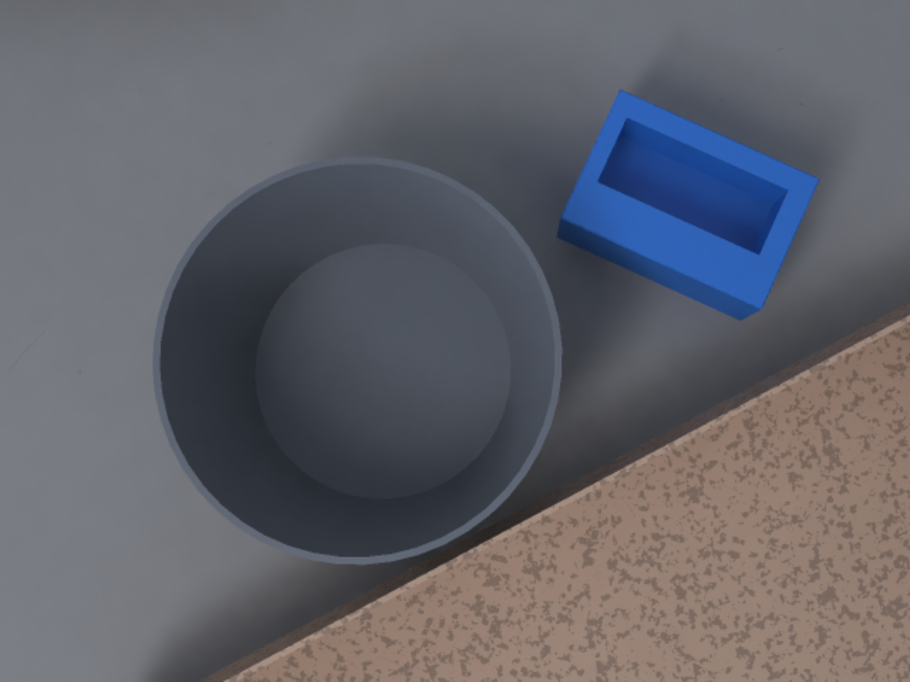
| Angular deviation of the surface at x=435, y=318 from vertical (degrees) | 90 |
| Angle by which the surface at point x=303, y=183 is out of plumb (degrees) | 8 |
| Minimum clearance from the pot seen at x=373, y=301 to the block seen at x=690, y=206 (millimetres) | 21 |
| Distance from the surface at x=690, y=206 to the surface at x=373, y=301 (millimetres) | 110 |
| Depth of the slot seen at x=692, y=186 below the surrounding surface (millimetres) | 22 |
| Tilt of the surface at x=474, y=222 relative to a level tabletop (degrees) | 79 |
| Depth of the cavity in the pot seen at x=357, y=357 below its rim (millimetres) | 61 |
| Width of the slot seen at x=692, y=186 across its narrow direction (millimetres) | 23 |
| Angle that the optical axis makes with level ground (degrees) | 84 |
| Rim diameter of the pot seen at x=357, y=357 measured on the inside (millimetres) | 111 |
